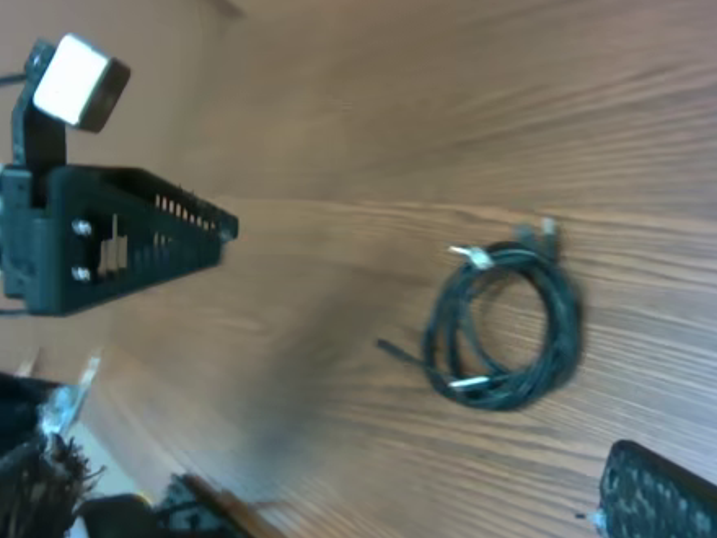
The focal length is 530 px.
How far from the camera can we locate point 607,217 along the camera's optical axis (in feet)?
1.290

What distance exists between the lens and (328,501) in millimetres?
483

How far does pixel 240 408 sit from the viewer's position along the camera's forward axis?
2.016ft

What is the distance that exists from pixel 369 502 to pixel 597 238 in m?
0.285

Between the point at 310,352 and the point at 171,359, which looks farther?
the point at 171,359

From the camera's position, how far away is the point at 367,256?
55.3 cm

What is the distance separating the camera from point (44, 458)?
8.1 centimetres

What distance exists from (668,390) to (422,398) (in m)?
0.187

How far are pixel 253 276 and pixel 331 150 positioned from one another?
0.623 feet

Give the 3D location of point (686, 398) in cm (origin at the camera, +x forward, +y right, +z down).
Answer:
(32.2, 19.9, 7.9)

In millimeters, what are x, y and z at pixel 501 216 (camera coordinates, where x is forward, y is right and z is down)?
(457, 122, -46)

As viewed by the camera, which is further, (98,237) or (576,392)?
(576,392)

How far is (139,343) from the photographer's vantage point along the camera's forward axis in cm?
85.4

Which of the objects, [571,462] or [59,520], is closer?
[59,520]

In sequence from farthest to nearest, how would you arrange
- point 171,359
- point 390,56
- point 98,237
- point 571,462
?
point 171,359 > point 390,56 > point 571,462 > point 98,237

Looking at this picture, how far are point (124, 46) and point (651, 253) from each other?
36.29 inches

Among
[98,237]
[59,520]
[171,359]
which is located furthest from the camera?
[171,359]

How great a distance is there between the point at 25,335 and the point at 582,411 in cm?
87.5

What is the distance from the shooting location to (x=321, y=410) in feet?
1.722

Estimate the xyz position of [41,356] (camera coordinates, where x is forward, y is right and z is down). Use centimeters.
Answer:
(89.1, -54.5, 15.0)

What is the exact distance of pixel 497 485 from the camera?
383 mm

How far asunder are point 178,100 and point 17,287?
0.852 m

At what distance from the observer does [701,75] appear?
0.380 metres
